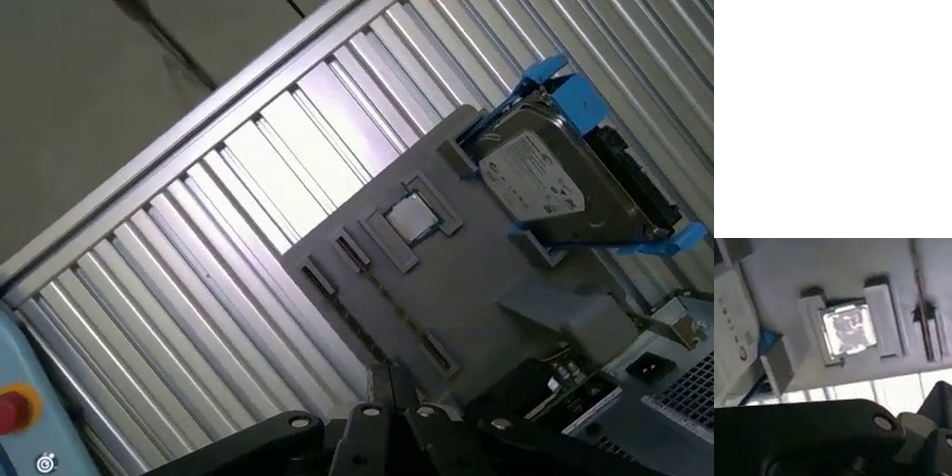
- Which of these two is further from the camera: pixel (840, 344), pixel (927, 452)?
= pixel (840, 344)
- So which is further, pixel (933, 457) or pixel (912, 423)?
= pixel (912, 423)
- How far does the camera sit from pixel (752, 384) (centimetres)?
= 34.5
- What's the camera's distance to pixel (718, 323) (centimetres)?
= 31.6
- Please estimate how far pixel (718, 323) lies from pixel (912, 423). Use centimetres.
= 21.3
